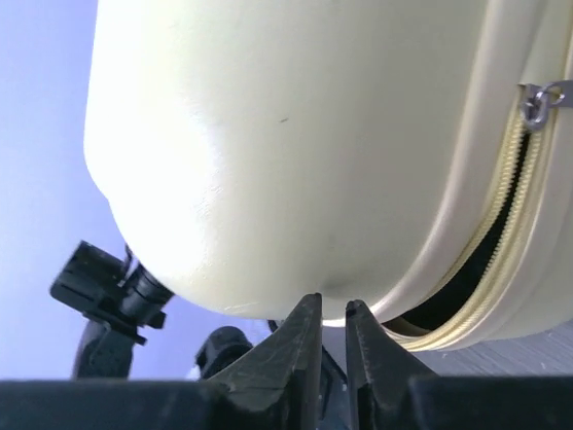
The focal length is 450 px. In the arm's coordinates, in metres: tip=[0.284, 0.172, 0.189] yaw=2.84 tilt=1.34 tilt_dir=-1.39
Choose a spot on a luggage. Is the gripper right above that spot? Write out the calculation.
Luggage: pixel (390, 153)
Going straight down, the gripper lands at: (420, 308)
Offset right in the image ~ 0.023 m, after correcting for the viewing angle (in raw pixels, the point is left of the landing spot)
Offset up in the image ~ 0.048 m
Image right, in the arm's axes = (cos(yaw), sin(yaw)) = (cos(2.84), sin(2.84)) = (-0.955, 0.297)
Image up, in the arm's axes = (-sin(yaw), cos(yaw)) = (-0.297, -0.955)
Move = offset right * image right + offset up * image up = 0.023 * (-0.955, 0.297) + 0.048 * (-0.297, -0.955) = (-0.036, -0.039) m
Target = tip + move = (0.284, 0.172) + (-0.036, -0.039) = (0.248, 0.133) m
Length of the move = sqrt((-0.036)**2 + (-0.039)**2) = 0.053 m
Lined up (within 0.02 m)? 0.053 >= 0.02, so no
